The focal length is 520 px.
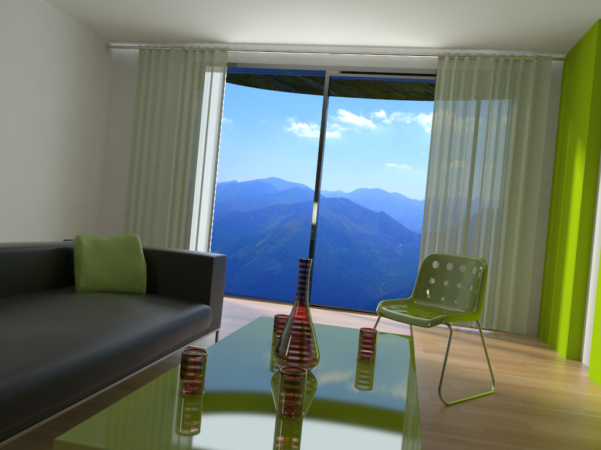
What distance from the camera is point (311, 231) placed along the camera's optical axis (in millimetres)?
5365

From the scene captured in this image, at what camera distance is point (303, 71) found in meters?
5.41

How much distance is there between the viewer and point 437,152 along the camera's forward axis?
4.96 meters

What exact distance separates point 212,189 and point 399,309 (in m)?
2.92

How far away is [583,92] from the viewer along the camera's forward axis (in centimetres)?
422

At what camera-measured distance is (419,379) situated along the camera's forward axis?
3.10m

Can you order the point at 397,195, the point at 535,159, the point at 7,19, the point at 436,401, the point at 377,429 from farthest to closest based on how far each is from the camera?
the point at 397,195 > the point at 535,159 > the point at 7,19 > the point at 436,401 > the point at 377,429

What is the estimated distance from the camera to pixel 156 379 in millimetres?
1608

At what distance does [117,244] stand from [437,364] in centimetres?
220

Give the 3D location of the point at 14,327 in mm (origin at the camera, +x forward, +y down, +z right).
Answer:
(1991, 392, -1094)

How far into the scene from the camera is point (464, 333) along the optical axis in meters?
4.70

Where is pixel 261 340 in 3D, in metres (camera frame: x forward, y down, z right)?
(2.24, 0.50, -0.17)

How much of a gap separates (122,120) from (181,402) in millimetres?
4911

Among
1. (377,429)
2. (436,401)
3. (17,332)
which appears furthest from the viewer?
(436,401)

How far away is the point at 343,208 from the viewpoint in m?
11.5

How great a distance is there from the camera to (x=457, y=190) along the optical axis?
4938 mm

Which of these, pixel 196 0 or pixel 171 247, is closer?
pixel 196 0

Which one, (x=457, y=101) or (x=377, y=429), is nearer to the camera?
(x=377, y=429)

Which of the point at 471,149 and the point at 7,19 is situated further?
the point at 471,149

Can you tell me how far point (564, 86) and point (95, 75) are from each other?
466cm

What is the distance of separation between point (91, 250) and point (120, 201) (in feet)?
9.71

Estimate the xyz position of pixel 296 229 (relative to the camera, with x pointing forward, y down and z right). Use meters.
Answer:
(11.54, 0.10, -0.10)

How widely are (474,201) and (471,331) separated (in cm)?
121
